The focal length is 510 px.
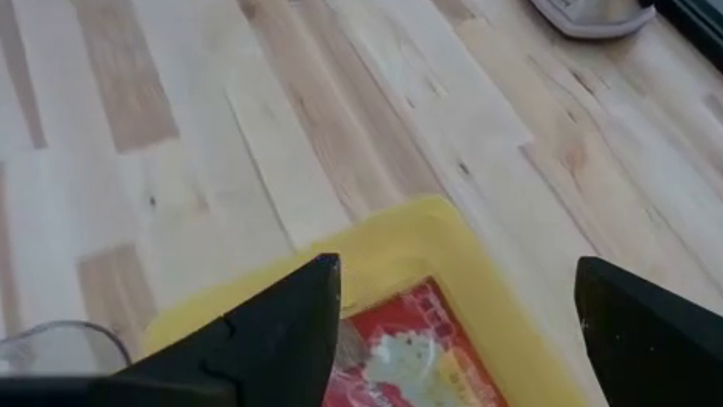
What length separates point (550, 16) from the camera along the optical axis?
472 millimetres

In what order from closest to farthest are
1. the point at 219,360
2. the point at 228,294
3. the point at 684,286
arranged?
the point at 219,360
the point at 228,294
the point at 684,286

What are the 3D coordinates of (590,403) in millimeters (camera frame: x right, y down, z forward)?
(147, 129, 318)

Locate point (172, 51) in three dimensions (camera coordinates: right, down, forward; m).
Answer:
(-0.161, -0.131, 0.453)

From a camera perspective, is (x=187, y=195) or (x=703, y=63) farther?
(x=703, y=63)

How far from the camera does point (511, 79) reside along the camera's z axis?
45.3 cm

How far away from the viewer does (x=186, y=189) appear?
38.5cm

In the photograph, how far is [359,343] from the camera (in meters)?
0.325

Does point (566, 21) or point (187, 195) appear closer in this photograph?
point (187, 195)

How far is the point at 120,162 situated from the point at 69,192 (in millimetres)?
38

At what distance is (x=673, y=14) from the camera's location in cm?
49.5

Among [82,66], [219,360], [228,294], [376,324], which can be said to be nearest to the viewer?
[219,360]

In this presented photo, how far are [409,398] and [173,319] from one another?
0.463ft

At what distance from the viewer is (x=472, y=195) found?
391 millimetres

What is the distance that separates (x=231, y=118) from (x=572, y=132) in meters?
0.286

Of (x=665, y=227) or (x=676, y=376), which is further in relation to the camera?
(x=665, y=227)

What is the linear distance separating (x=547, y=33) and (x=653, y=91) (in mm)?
115

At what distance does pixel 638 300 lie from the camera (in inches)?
3.10

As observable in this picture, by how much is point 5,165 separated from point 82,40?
0.428ft

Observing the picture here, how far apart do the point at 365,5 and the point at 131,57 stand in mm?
214

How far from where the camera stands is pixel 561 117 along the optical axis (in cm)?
43.3

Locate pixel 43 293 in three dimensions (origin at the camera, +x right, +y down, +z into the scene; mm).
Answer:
(-200, 56, 345)

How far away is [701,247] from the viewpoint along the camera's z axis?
1.228 ft
